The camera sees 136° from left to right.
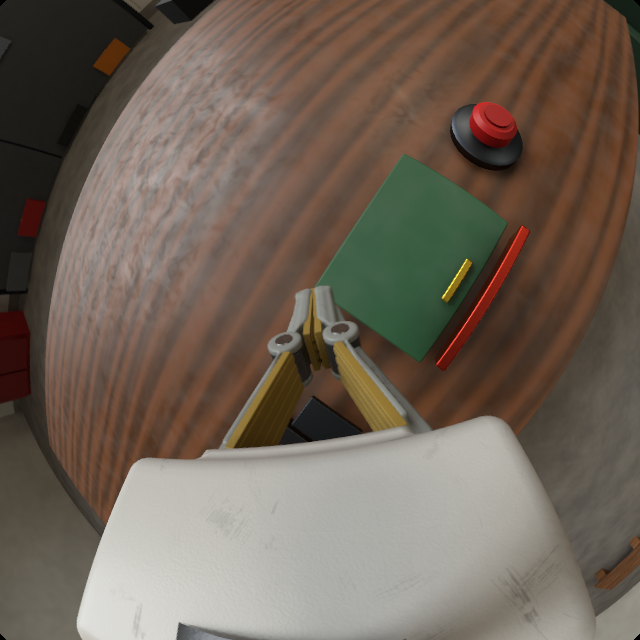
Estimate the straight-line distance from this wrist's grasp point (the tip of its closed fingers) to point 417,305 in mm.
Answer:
103

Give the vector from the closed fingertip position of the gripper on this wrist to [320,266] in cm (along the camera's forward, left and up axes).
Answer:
(13.5, -0.2, 5.8)

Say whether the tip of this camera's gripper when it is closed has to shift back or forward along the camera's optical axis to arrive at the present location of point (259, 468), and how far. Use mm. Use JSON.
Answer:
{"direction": "back", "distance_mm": 123}

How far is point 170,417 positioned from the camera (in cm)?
39.2

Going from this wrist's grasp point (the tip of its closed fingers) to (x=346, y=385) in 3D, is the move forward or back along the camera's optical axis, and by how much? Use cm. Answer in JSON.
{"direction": "back", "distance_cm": 5.4}

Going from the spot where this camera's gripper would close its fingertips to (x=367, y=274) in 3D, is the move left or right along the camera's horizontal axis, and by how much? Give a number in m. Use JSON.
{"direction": "right", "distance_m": 0.044}

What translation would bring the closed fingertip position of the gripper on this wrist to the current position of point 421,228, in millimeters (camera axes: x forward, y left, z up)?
(47, -92, 77)

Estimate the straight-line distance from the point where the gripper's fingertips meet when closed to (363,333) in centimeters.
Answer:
14.0

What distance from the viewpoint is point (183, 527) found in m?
0.037

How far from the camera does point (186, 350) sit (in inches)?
14.48

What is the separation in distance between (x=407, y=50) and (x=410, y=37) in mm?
42

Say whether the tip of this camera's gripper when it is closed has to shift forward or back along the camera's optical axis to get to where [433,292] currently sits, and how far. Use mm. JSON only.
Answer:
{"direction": "forward", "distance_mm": 50}

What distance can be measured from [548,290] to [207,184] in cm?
47.8

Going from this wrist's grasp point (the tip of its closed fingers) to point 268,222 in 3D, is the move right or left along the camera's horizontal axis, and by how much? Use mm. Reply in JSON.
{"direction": "left", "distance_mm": 63}

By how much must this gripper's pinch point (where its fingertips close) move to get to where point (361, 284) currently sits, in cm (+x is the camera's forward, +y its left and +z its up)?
(6.4, -3.9, 2.7)

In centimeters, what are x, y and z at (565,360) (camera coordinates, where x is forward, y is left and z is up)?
(23.8, -30.9, -5.1)

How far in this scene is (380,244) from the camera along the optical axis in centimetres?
22.9

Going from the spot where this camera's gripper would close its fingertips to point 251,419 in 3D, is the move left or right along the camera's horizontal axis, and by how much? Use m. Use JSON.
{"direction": "left", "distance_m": 0.022}

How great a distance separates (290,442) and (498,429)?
0.306 m

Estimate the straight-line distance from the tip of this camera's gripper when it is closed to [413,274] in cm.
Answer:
10.5
